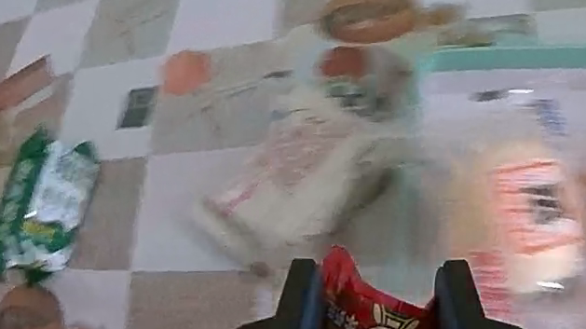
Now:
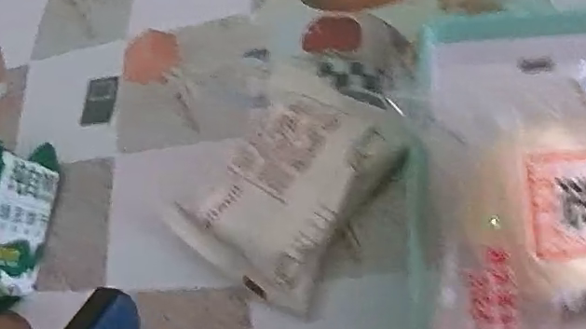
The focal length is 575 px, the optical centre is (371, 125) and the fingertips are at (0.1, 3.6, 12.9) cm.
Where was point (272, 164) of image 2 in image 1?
[286, 167]
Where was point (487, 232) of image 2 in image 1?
[464, 232]
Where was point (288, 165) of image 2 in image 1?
[299, 168]
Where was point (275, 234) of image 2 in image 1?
[283, 226]
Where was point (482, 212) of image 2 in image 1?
[460, 215]
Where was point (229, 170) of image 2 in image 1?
[248, 170]
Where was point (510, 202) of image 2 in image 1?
[483, 209]
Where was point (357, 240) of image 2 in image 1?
[353, 235]
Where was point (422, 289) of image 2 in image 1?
[406, 278]
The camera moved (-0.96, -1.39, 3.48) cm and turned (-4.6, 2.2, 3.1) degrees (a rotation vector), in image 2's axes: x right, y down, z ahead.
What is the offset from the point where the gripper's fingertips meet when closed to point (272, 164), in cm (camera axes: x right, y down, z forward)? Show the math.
Same point in image 1: (286, 167)
Lens distortion: small
Without the rotation = (286, 167) rotated by (4.6, -2.2, -3.1) degrees = (265, 126)
Shift in y = 126 - 164 = -38 px
Pixels from centre = 126 - 125 = 1 px
Depth = (focal length * move down - pixels from centre * move ahead) / shift = (575 * (-1.39) - 1 * 3.48) / (-38) = (-799.25 - 3.48) / (-38) = -802.73 / (-38) = 21.1 cm
Right of the camera = (x - centre x) * depth / focal length = (272 - 371) * 21.1 / 575 = -3.6 cm
Down from the camera = (y - centre y) * depth / focal length = (164 - 125) * 21.1 / 575 = 1.4 cm
Offset = (right, down, depth) - fingertips = (-3.6, 1.4, 21.1) - (0.1, 3.6, 12.9) = (-3.7, -2.2, 8.2) cm
Between the fingers? no
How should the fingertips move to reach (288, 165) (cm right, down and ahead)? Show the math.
Same point in image 1: (299, 168)
Lens distortion: small
Without the rotation = (299, 168) rotated by (4.6, -2.2, -3.1) degrees = (278, 126)
Shift in y = 126 - 165 = -39 px
Pixels from centre = 126 - 125 = 1 px
Depth = (focal length * move down - pixels from centre * move ahead) / shift = (575 * (-1.39) - 1 * 3.48) / (-39) = (-799.25 - 3.48) / (-39) = -802.73 / (-39) = 20.6 cm
Right of the camera = (x - centre x) * depth / focal length = (288 - 371) * 20.6 / 575 = -3.0 cm
Down from the camera = (y - centre y) * depth / focal length = (165 - 125) * 20.6 / 575 = 1.4 cm
Offset = (right, down, depth) - fingertips = (-3.0, 1.4, 20.6) - (0.1, 3.6, 12.9) = (-3.1, -2.2, 7.7) cm
Between the fingers? no
